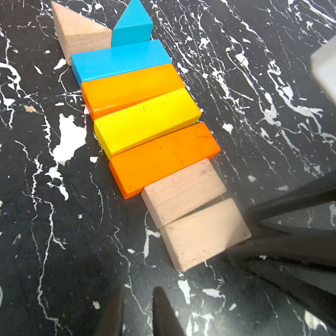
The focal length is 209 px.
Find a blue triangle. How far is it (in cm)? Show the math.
Pixel: (134, 28)
Edges: (116, 23), (152, 23)
Apparent size = 152 - 116 = 36 px
Real size ≈ 3.3 cm
Depth = focal length × real size / apparent size = 209 × 3.3 / 36 = 19.2 cm
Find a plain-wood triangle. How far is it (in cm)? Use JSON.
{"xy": [80, 32], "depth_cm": 17.0}
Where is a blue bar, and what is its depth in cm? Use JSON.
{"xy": [122, 60], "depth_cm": 18.7}
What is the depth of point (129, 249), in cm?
14.6
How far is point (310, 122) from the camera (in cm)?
22.7
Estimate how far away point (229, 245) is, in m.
0.145
